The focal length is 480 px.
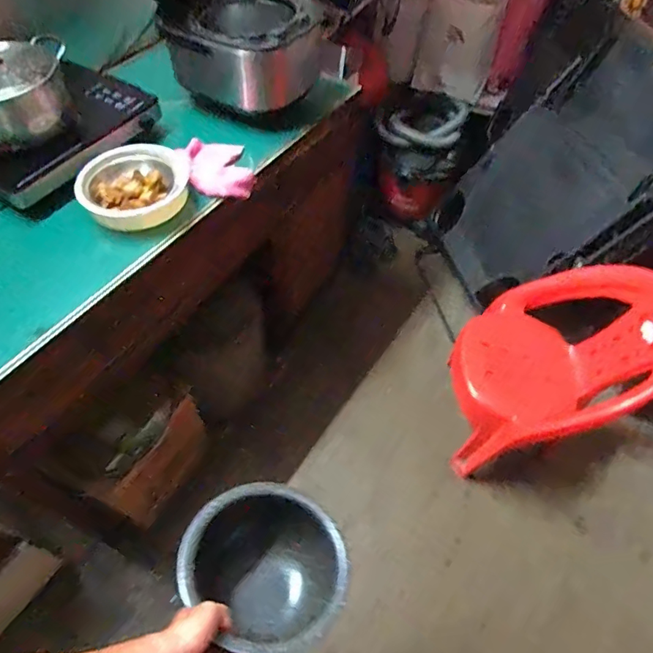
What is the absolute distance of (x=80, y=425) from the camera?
1.048 metres

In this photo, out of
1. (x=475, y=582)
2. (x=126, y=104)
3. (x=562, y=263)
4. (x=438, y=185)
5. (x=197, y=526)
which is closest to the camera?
(x=197, y=526)

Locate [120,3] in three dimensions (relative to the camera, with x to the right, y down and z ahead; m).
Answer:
(-0.527, -0.825, 1.221)

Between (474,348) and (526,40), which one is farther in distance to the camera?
(526,40)

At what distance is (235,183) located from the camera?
1032mm

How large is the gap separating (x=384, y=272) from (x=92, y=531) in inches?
58.97

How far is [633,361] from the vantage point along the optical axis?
4.088ft

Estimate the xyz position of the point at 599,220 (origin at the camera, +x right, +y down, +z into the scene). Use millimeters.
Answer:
(810, -316, 1473)

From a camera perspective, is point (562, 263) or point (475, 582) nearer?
point (475, 582)

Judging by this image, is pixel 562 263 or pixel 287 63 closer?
pixel 287 63

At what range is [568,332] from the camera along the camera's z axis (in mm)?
1492

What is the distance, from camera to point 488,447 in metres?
1.385

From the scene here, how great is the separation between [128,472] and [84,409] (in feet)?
1.035

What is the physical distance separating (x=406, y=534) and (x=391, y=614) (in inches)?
8.48

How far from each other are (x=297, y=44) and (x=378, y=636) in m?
1.489

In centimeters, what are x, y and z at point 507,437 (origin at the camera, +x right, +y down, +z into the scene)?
(50.0, 31.0, 134.9)

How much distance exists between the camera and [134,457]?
4.091 feet

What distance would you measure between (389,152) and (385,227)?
1.016 feet

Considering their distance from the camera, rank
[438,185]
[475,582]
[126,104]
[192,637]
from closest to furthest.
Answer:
1. [192,637]
2. [126,104]
3. [475,582]
4. [438,185]

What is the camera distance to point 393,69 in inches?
77.34

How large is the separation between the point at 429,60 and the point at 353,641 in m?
2.075

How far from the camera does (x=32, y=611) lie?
1.215m

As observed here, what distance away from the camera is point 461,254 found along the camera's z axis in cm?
188.7
